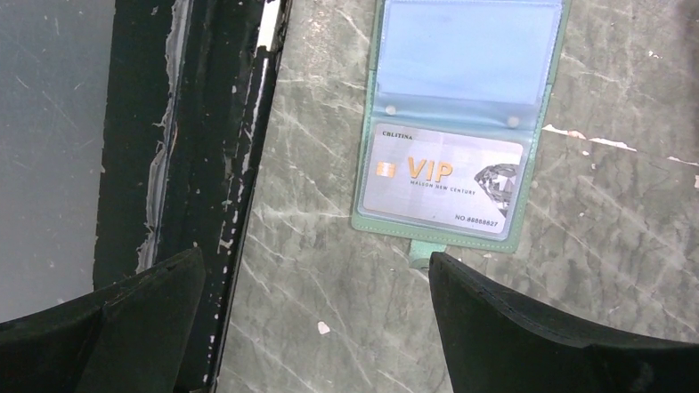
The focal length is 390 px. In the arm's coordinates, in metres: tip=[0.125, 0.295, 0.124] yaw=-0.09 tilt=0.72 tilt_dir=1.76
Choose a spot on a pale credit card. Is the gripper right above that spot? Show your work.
Pale credit card: pixel (440, 177)
Where the gripper would land: (358, 211)
Offset right in the picture ≈ 0.050 m
Offset up in the picture ≈ 0.024 m
Picture right, in the arm's axes = (cos(yaw), sin(yaw)) = (cos(-0.09), sin(-0.09)) = (0.996, -0.090)
Picture up, in the arm's axes = (-sin(yaw), cos(yaw)) = (0.090, 0.996)
Move = offset right * picture right + offset up * picture up = 0.050 * (0.996, -0.090) + 0.024 * (0.090, 0.996) = (0.052, 0.019) m
New position = tip + move = (0.125, 0.295) + (0.052, 0.019) = (0.177, 0.314) m
Length of the move = sqrt(0.052^2 + 0.019^2) = 0.055 m
Lined up (within 0.02 m)? 0.055 >= 0.02, so no
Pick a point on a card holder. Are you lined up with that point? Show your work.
Card holder: pixel (467, 52)
Where the gripper would land: (358, 211)
Offset right in the picture ≈ 0.061 m
Offset up in the picture ≈ 0.095 m
Picture right, in the arm's axes = (cos(yaw), sin(yaw)) = (cos(-0.09), sin(-0.09)) = (0.996, -0.090)
Picture up, in the arm's axes = (-sin(yaw), cos(yaw)) = (0.090, 0.996)
Move = offset right * picture right + offset up * picture up = 0.061 * (0.996, -0.090) + 0.095 * (0.090, 0.996) = (0.069, 0.089) m
New position = tip + move = (0.125, 0.295) + (0.069, 0.089) = (0.194, 0.384) m
Length of the move = sqrt(0.069^2 + 0.089^2) = 0.113 m
Lined up (within 0.02 m)? 0.113 >= 0.02, so no
